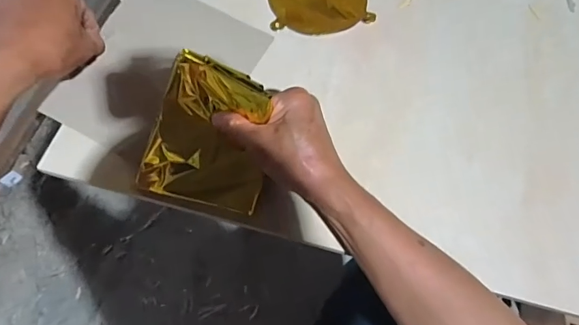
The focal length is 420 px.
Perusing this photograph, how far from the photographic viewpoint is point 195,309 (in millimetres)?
1145

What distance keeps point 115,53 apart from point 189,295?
84.8 cm

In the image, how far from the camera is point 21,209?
1279mm

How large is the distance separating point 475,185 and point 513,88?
0.135 metres

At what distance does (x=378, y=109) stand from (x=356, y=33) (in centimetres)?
10.2

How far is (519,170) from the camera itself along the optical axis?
432mm

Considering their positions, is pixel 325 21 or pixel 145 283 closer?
pixel 325 21

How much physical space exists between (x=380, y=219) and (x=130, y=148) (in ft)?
0.826

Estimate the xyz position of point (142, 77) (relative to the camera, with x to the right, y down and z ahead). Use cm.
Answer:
(-14.9, -8.8, 44.0)

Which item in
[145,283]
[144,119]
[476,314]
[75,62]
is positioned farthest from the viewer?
[145,283]

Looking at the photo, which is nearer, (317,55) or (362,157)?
(362,157)

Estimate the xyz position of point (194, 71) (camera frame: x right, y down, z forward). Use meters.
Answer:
(-0.088, -0.087, 0.402)

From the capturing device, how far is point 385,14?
49.6cm

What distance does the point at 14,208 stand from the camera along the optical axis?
1.282 meters

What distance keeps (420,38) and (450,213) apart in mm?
220

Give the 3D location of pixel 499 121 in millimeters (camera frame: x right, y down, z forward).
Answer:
(231, -45, 443)

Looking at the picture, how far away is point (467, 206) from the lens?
0.413 metres

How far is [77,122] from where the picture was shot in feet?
1.444

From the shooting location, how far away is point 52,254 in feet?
4.093

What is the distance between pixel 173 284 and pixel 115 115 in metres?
0.840

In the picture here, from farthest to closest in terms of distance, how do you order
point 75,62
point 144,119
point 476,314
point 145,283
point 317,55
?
point 145,283
point 317,55
point 144,119
point 75,62
point 476,314

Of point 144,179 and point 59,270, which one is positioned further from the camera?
point 59,270

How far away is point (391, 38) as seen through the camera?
49.0 cm
